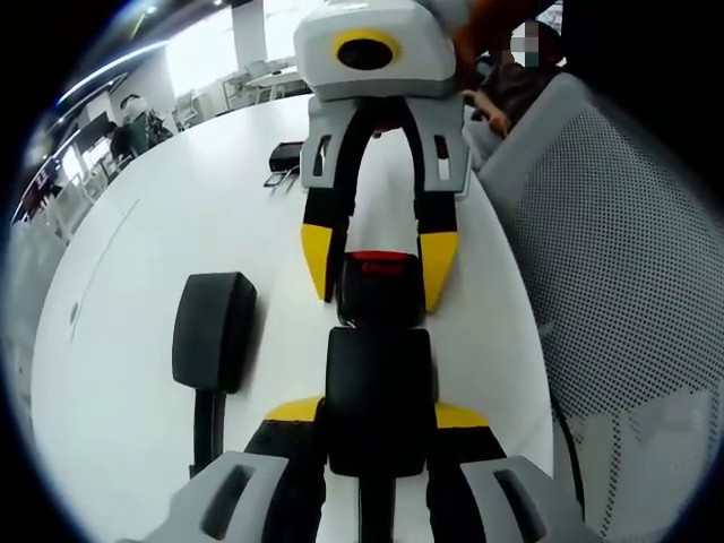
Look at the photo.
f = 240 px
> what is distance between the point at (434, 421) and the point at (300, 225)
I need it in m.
0.175 m
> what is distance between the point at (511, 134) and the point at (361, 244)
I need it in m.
0.222 m
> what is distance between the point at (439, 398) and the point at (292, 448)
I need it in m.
0.090 m
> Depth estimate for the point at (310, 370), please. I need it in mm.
132 mm
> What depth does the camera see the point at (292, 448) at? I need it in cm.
6.4 cm
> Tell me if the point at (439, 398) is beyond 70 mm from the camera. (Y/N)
Y
